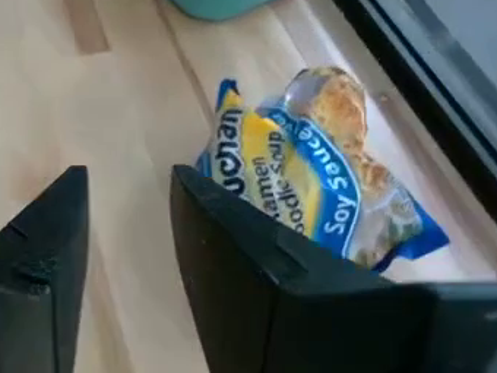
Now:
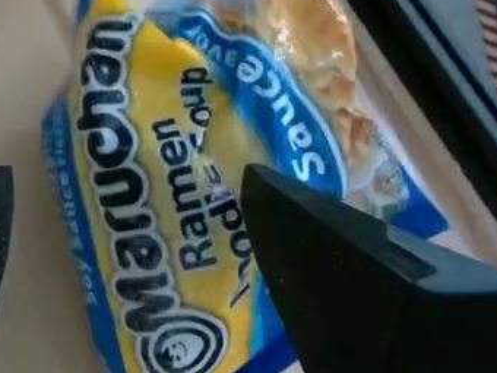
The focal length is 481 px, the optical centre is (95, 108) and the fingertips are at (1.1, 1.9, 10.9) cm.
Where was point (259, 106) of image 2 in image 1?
[309, 152]
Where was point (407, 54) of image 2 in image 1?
[441, 128]
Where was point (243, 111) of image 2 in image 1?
[301, 155]
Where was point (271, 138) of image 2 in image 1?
[316, 168]
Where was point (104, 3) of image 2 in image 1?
[230, 101]
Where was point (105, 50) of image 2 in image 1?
[229, 122]
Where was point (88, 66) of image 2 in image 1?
[221, 130]
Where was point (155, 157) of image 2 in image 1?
[252, 173]
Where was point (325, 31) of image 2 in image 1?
[348, 116]
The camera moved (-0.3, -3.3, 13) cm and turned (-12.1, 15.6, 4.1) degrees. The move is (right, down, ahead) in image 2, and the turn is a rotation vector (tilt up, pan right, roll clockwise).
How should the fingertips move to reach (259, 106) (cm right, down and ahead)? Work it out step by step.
Match in image 1: (309, 152)
Lens distortion: small
Without the rotation = (309, 152) rotated by (12.1, -15.6, -4.1) degrees = (165, 40)
Shift in x = 165 − 259 = -94 px
Pixels from centre = 165 − 95 = 70 px
Depth = (focal length × move right − pixels from centre × move ahead) / shift = (481 × (-0.3) − 70 × 13) / (-94) = (-144.3 − 910) / (-94) = -1054.3 / (-94) = 11.2 cm
Right of the camera = (x − centre x) × depth / focal length = (259 − 95) × 11.2 / 481 = 3.8 cm
Down from the camera = (y − centre y) × depth / focal length = (106 − 108) × 11.2 / 481 = 0.0 cm
From the fingertips = (right, down, depth) − fingertips = (3.8, 0.0, 11.2) − (1.1, 1.9, 10.9) = (2.7, -1.9, 0.3) cm
If I closed now, would that point be between the fingertips? maybe
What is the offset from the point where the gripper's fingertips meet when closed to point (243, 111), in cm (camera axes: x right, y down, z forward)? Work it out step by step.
Match in image 1: (301, 155)
Lens distortion: small
Without the rotation = (301, 155) rotated by (12.1, -15.6, -4.1) degrees = (158, 43)
Shift in x = 158 − 243 = -85 px
Pixels from centre = 158 − 95 = 63 px
Depth = (focal length × move right − pixels from centre × move ahead) / shift = (481 × (-0.3) − 63 × 13) / (-85) = (-144.3 − 819) / (-85) = -963.3 / (-85) = 11.3 cm
Right of the camera = (x − centre x) × depth / focal length = (243 − 95) × 11.3 / 481 = 3.5 cm
Down from the camera = (y − centre y) × depth / focal length = (111 − 108) × 11.3 / 481 = 0.1 cm
From the fingertips = (right, down, depth) − fingertips = (3.5, 0.1, 11.3) − (1.1, 1.9, 10.9) = (2.4, -1.8, 0.4) cm
If I closed now, would that point be between the fingertips? maybe
